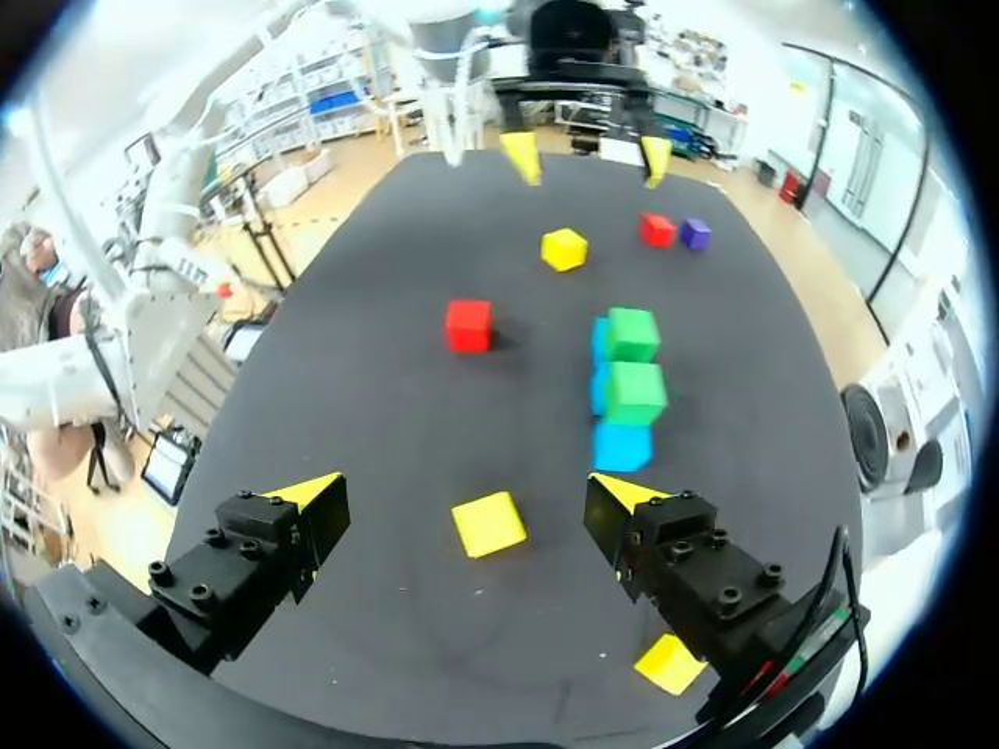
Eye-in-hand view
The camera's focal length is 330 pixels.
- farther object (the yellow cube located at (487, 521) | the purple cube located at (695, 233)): the purple cube
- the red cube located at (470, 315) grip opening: 34 mm
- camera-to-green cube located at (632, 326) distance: 203 mm
